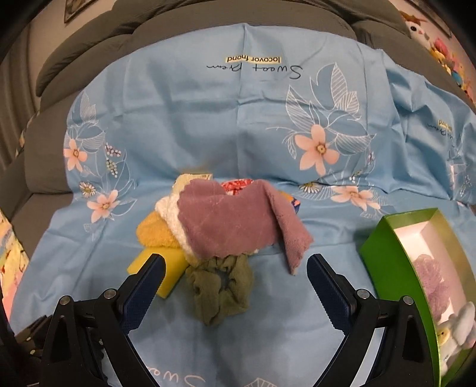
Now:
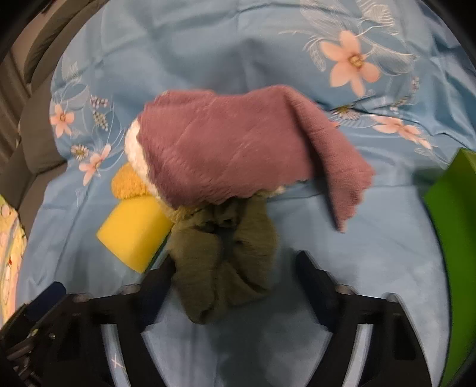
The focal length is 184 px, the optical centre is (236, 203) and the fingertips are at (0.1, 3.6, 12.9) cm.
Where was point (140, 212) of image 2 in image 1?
[166, 258]
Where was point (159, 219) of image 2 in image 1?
[181, 264]
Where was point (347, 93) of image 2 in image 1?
[312, 174]
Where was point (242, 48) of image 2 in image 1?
[238, 138]
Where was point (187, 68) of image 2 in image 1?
[194, 145]
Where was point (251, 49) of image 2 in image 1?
[244, 140]
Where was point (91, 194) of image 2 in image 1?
[106, 233]
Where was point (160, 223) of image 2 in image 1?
[180, 267]
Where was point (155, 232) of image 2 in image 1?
[177, 271]
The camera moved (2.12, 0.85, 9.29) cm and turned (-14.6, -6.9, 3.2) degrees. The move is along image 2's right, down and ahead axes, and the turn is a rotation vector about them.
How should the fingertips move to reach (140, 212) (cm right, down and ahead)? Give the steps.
Match in image 1: (166, 258)
Lens distortion: noticeable, but triangulation still works here
Without the rotation = (166, 258) rotated by (14.6, 6.9, -3.2) degrees = (194, 211)
Disparity in x = 194 - 140 = 54 px
Pixels from centre = 194 - 236 = -42 px
Depth = (focal length * move right - pixels from centre * move ahead) / disparity = (184 * 2.12 - (-42) * 9.29) / 54 = (390.08 - (-390.18)) / 54 = 780.26 / 54 = 14.4 cm
Right of the camera ≈ -8.4 cm
Down from the camera ≈ 0.8 cm
From the fingertips = (right, down, depth) - fingertips = (-8.4, 0.8, 14.4) - (0.1, 3.6, 12.9) = (-8.5, -2.8, 1.5) cm
Is that point where the fingertips would close? no
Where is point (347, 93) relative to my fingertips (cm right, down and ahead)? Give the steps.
Match in image 1: (312, 174)
Lens distortion: too large to triangulate
Depth ≈ 18.2 cm
Right of the camera ≈ 15.1 cm
Down from the camera ≈ -14.8 cm
From the fingertips = (right, down, depth) - fingertips = (15.1, -14.8, 18.2) - (0.1, 3.6, 12.9) = (15.0, -18.4, 5.3) cm
Is that point where the fingertips would close? no
